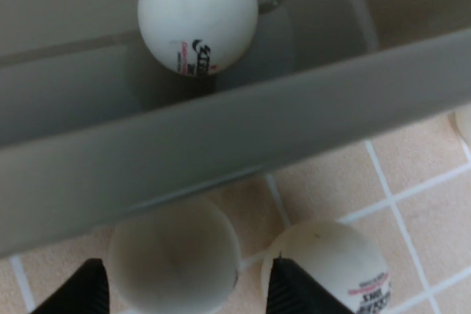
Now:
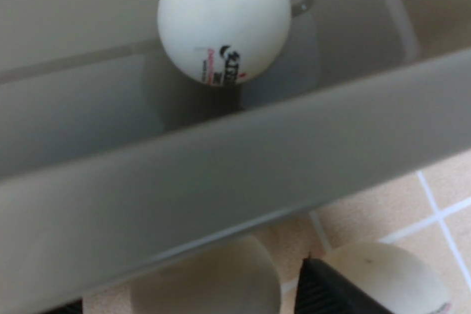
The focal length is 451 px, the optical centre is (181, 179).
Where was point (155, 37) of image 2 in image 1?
[136, 29]
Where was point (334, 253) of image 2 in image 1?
[291, 229]
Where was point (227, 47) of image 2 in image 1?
[199, 41]
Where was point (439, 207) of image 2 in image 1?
[392, 192]
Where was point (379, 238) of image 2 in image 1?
[335, 219]
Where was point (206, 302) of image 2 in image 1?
[172, 267]
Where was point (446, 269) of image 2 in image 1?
[395, 248]
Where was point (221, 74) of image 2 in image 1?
[194, 65]
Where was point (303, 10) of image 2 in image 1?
[274, 6]
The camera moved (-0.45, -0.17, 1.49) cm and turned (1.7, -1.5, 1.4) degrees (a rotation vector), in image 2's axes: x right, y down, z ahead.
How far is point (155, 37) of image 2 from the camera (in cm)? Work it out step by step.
In image 1: (136, 29)
Lens distortion: small
Corrected for the turn = (136, 29) rotated by (-1.7, 1.5, -1.4) degrees = (145, 45)
Disparity in x = 145 - 155 = -10 px
Pixels from centre = 145 - 181 = -36 px
Depth = (focal length × move right - pixels from centre × move ahead) / disparity = (451 × (-0.45) - (-36) × 1.49) / (-10) = (-202.95 - (-53.64)) / (-10) = -149.31 / (-10) = 14.9 cm
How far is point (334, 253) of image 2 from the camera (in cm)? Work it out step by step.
In image 1: (291, 229)
Lens distortion: small
Corrected for the turn = (291, 229) rotated by (-1.7, 1.5, -1.4) degrees = (305, 240)
Disparity in x = 305 - 334 = -29 px
Pixels from centre = 305 - 181 = 124 px
Depth = (focal length × move right - pixels from centre × move ahead) / disparity = (451 × (-0.45) - 124 × 1.49) / (-29) = (-202.95 - 184.76) / (-29) = -387.71 / (-29) = 13.4 cm
